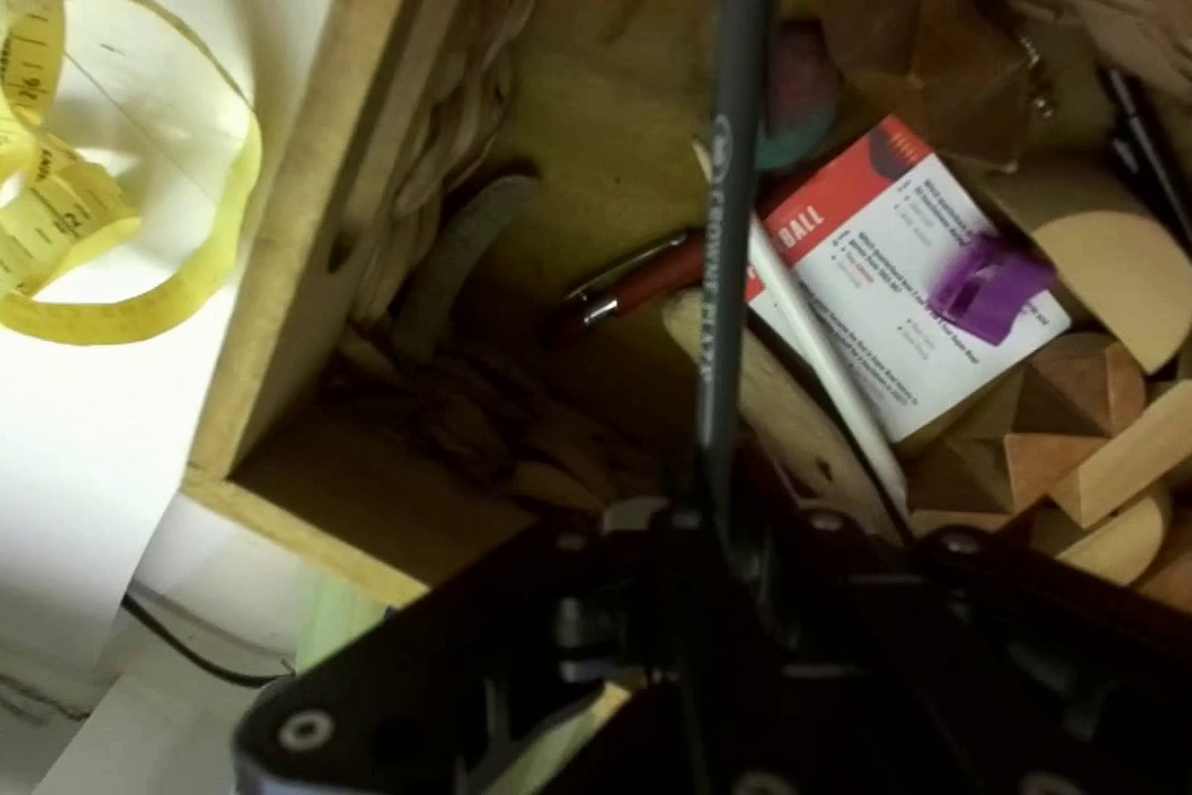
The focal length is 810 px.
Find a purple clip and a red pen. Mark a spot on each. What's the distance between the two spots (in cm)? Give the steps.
Purple clip: at (988, 288), depth ≈ 22.3 cm
Red pen: at (645, 275), depth ≈ 24.5 cm
Difference across the image ≈ 9.2 cm
Depth difference = 24.5 - 22.3 = 2.2 cm
Distance = √(difference across the image² + depth difference²) = √(9.2² + 2.2²) = 9.5 cm
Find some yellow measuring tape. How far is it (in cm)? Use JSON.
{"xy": [108, 322], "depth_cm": 25.8}
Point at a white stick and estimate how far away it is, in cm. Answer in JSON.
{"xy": [821, 341], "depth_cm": 24.0}
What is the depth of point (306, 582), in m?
0.330
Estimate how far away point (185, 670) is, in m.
0.363
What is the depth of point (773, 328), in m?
0.245
